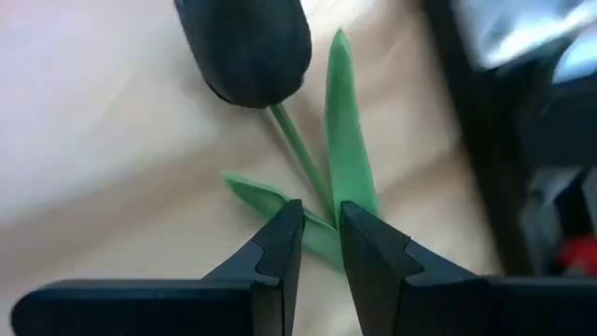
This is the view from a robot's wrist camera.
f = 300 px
what's the real distance the surface at (88, 68) to the desk at (103, 140)
Use centimeters.
2.0 cm
What is the true 3D distance from the surface at (134, 22) to the surface at (206, 260)?
(A) 7.3 cm
(B) 13.3 cm
A
Does the surface at (136, 184) appear deeper in the image than the surface at (393, 60)?
(A) No
(B) Yes
A
Say the depth of the desk at (103, 140).
(A) 16.6 cm
(B) 8.3 cm
(C) 4.2 cm
(D) 2.1 cm
B
The surface at (134, 22) — depth?
(A) 12.3 cm
(B) 8.5 cm
B
